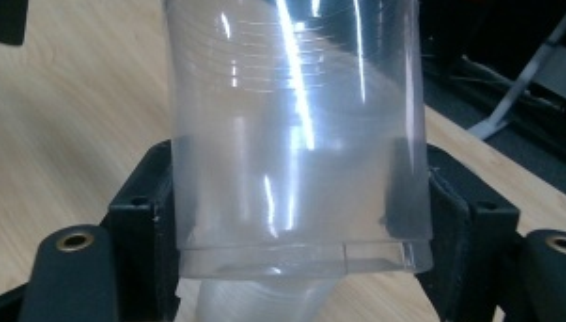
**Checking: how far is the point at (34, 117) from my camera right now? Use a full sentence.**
The point at (34, 117) lies at roughly 349 millimetres from the camera.

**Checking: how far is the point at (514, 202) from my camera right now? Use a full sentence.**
The point at (514, 202) lies at roughly 427 millimetres from the camera.

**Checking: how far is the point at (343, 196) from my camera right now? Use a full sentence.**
The point at (343, 196) lies at roughly 72 millimetres from the camera.

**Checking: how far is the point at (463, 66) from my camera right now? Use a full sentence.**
The point at (463, 66) lies at roughly 2069 millimetres from the camera.

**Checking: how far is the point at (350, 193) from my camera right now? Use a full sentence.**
The point at (350, 193) lies at roughly 72 millimetres from the camera.

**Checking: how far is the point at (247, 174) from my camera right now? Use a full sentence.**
The point at (247, 174) lies at roughly 71 millimetres from the camera.

